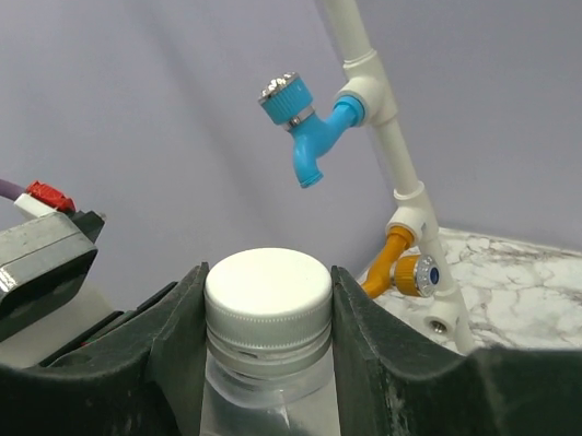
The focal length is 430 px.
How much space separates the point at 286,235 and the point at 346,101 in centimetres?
44.9

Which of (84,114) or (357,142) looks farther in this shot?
(357,142)

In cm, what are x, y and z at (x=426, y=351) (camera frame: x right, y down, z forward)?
(2.4, 2.4, 7.6)

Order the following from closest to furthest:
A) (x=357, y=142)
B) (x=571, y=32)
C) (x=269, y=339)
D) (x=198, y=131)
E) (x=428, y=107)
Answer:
(x=269, y=339) → (x=571, y=32) → (x=198, y=131) → (x=428, y=107) → (x=357, y=142)

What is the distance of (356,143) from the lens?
2.859 feet

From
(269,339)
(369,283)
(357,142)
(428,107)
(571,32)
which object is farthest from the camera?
(357,142)

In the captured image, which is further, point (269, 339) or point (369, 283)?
point (369, 283)

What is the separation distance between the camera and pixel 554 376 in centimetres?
3.2

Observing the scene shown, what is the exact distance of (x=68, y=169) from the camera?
55.7 centimetres

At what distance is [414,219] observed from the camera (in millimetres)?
447

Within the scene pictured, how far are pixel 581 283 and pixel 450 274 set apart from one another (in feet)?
0.967

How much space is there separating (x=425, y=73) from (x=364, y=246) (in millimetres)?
381

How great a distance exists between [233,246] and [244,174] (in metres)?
0.123

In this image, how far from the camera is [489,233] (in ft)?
2.707

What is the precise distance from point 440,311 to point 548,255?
33.5cm

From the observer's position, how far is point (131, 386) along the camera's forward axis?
0.074m

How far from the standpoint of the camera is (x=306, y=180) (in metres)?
0.334

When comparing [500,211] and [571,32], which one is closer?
[571,32]

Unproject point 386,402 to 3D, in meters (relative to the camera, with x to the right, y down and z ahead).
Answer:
(0.015, 0.028, 0.064)

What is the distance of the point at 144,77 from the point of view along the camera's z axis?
599mm

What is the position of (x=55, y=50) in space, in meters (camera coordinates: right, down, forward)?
(-0.292, -0.207, 0.528)

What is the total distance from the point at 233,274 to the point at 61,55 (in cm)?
53.2

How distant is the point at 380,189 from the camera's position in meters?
0.940
